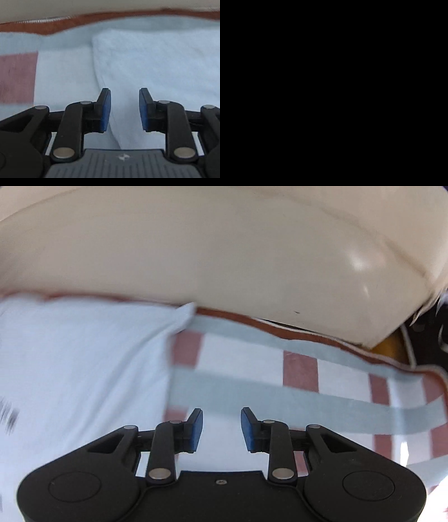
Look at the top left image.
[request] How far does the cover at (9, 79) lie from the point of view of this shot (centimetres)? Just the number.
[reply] 19.3
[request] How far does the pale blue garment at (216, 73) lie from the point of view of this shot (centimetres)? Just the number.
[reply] 18.5
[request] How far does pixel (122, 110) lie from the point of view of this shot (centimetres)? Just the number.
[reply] 17.5
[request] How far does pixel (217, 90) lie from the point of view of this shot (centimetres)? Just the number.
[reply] 17.8
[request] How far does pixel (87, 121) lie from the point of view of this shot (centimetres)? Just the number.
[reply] 10.0
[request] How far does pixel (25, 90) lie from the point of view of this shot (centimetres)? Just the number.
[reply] 18.7
